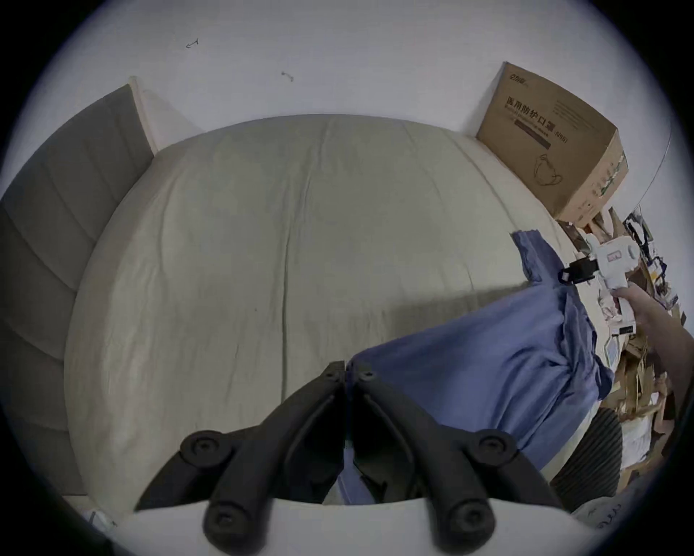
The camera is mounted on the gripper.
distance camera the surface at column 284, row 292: Its depth is about 24.4 cm.
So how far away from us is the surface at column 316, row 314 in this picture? The depth is 23.5 cm.
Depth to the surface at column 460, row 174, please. Around 46.3 cm.
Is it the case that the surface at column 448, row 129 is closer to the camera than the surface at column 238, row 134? No.
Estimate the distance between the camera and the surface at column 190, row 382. Estimated at 17.3 cm.
